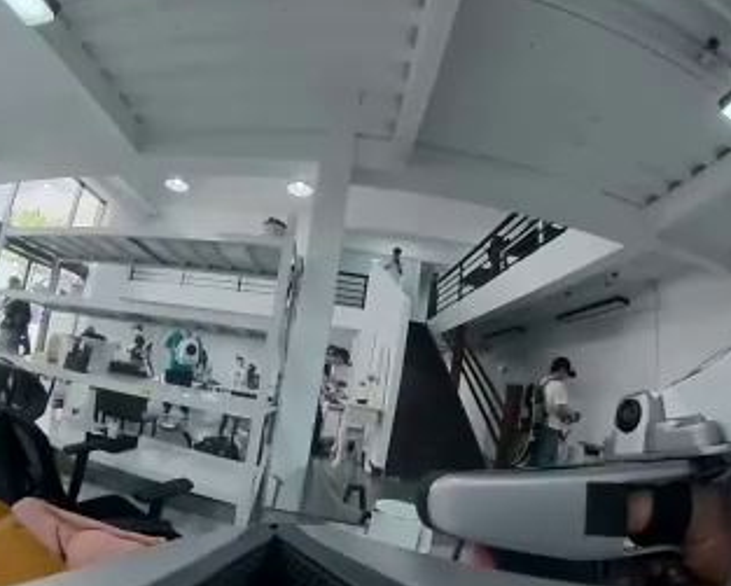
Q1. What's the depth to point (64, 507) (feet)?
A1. About 2.2 ft

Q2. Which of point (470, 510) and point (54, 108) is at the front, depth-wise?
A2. Point (470, 510)

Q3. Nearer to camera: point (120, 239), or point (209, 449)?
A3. Point (120, 239)

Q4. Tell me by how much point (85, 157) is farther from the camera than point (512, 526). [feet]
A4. About 7.0 ft

